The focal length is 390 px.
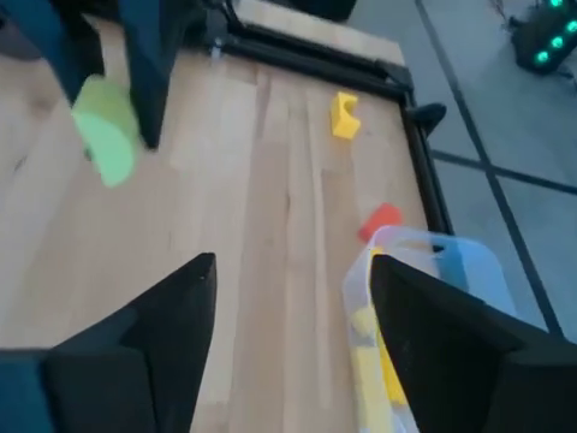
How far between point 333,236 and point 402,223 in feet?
0.357

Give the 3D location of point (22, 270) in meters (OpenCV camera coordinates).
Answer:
(-0.233, 0.047, 0.317)

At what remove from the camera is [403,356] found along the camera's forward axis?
0.294 feet

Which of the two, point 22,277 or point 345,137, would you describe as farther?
point 345,137

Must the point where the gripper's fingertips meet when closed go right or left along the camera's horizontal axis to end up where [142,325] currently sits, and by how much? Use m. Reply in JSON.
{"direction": "left", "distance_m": 0.027}

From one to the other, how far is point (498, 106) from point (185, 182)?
311.6cm

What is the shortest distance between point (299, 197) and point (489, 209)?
2.054 meters

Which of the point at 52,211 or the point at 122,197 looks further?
the point at 122,197

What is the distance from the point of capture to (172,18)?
0.162 meters

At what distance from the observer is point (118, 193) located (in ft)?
1.285

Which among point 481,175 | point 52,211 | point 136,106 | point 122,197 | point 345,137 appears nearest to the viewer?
point 136,106

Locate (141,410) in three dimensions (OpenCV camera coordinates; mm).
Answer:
(-24, 31, 60)

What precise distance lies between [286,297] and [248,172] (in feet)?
0.536

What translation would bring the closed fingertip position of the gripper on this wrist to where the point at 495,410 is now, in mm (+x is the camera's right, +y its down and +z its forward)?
(30, 12, -48)

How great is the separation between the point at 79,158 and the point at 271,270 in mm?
239

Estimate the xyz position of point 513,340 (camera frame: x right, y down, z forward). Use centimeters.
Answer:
(3.6, 2.0, 6.5)

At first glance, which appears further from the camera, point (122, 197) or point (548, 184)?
point (548, 184)

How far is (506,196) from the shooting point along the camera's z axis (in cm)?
229.5

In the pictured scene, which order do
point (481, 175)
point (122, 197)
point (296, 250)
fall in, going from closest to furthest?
point (122, 197) < point (296, 250) < point (481, 175)

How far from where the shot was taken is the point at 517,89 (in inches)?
126.97

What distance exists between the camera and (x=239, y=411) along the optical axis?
0.320 m

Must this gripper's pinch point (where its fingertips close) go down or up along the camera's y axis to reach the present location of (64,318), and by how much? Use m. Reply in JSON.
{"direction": "down", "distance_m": 0.067}

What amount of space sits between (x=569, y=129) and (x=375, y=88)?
3176 mm

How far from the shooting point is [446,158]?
2.365 meters

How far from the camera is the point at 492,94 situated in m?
3.033

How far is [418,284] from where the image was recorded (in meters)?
0.088

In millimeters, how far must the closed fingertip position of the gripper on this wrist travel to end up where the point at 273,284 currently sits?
294
